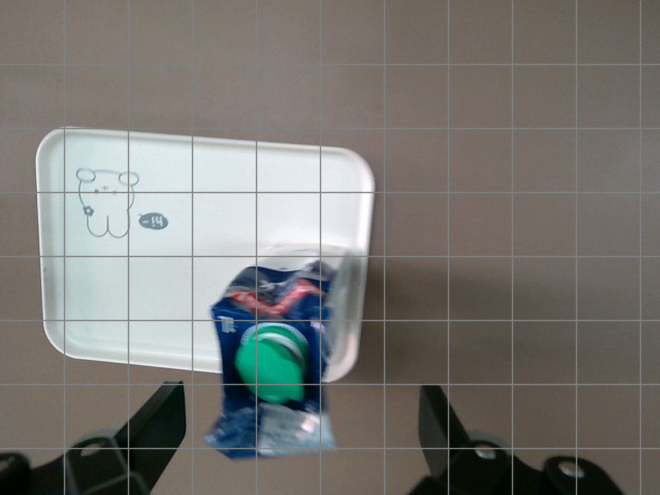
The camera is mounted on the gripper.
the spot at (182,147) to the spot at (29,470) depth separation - 258mm.
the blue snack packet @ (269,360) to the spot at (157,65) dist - 295mm.
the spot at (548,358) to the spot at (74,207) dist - 478mm.
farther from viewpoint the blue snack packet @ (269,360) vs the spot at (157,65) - The spot at (157,65).
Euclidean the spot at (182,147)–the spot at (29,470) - 304mm.
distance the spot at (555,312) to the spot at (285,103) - 319mm.
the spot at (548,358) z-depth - 386mm.
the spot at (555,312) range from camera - 379mm.
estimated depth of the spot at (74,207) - 376mm.
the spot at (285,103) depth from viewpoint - 354mm.
